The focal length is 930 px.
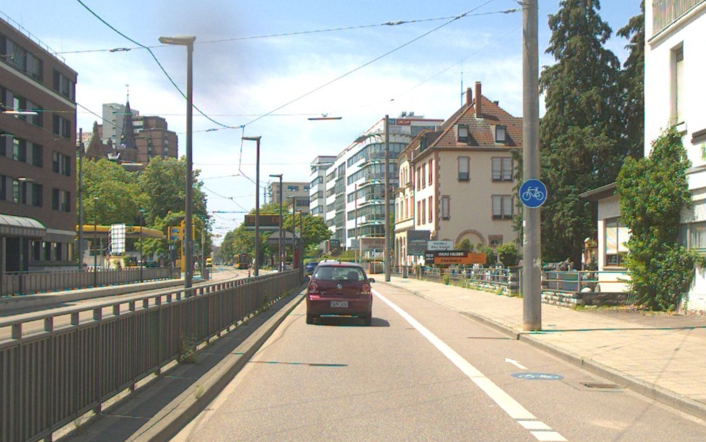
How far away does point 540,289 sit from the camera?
104 ft

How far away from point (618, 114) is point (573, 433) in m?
40.1

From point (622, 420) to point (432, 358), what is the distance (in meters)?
6.16

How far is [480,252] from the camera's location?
7390cm

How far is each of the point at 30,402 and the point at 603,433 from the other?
16.6ft

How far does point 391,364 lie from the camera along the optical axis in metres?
14.6

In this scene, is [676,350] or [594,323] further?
[594,323]

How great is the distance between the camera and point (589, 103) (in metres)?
45.8

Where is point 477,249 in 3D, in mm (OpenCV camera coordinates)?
(9971, 2179, 74575)

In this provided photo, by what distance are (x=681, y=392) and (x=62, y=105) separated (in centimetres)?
7443

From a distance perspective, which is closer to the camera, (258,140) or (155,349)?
(155,349)

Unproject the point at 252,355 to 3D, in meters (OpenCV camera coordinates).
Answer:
(-1.64, 2.08, 15.13)

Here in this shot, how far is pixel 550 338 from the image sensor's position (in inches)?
737

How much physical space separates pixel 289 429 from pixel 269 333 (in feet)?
34.4

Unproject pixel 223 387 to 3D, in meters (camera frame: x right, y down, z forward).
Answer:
(-1.56, 1.92, 11.30)

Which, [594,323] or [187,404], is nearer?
[187,404]

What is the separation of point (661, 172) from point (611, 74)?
23.5 m

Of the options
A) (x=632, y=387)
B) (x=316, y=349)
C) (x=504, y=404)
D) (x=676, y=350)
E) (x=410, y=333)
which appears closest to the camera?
(x=504, y=404)

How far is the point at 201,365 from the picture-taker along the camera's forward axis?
41.7 ft

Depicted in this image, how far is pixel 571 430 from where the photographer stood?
8.70 metres

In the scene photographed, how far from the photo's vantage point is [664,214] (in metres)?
24.4

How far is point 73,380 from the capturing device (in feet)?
24.8

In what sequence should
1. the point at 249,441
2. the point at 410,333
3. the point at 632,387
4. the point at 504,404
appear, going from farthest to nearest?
the point at 410,333 → the point at 632,387 → the point at 504,404 → the point at 249,441
